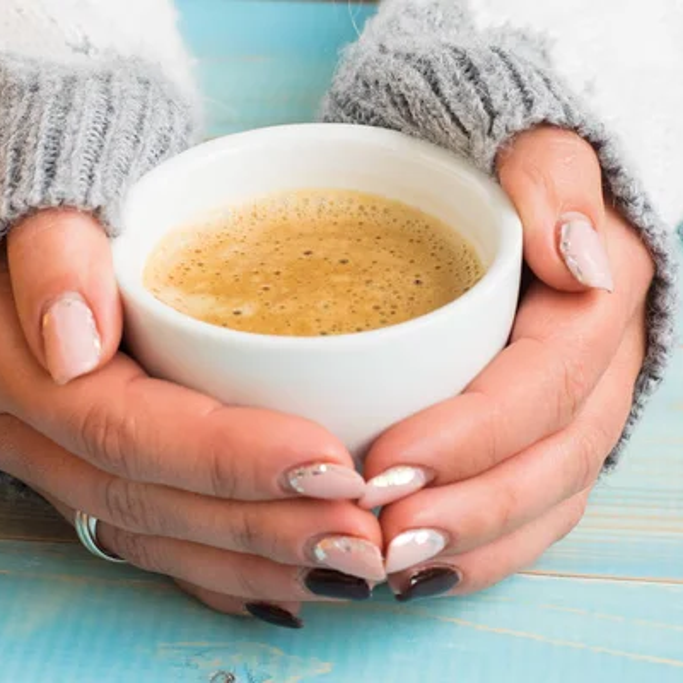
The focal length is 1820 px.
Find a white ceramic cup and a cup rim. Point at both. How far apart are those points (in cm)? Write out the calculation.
White ceramic cup: pixel (342, 361), depth: about 37.8 cm
Cup rim: pixel (321, 342), depth: about 37.7 cm
Difference in the image plane: about 0.6 cm
Depth difference = 37.8 - 37.7 = 0.1 cm
Distance = sqrt(difference in the image plane^2 + depth difference^2) = sqrt(0.6^2 + 0.1^2) = 0.6 cm
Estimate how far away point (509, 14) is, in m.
0.521
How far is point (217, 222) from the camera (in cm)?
45.5
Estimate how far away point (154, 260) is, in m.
0.443
